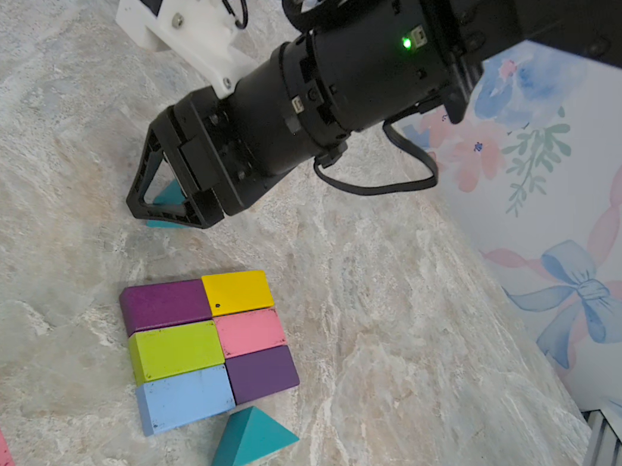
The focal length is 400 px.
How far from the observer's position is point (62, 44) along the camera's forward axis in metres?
0.312

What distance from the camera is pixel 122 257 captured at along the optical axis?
0.859 ft

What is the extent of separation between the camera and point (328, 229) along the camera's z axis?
0.435 metres

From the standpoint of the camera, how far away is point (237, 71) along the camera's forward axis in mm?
243

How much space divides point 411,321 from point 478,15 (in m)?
0.329

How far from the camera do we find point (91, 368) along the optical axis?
21.3cm

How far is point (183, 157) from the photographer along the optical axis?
0.231 meters

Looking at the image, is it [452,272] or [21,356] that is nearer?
[21,356]

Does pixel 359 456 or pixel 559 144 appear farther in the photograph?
pixel 559 144

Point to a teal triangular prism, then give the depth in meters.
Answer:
(248,441), 0.232 meters

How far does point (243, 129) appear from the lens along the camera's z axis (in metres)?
0.232

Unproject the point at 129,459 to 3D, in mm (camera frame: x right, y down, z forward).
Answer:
(-104, 123, 205)

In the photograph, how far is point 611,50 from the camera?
0.175m

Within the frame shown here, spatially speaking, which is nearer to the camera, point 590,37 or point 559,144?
point 590,37

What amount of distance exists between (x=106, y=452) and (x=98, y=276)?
0.104m

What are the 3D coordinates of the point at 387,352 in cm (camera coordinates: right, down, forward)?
(7.0, 11.0, 40.6)

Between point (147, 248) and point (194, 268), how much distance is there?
0.040 m

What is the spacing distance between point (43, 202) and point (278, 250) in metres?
0.200
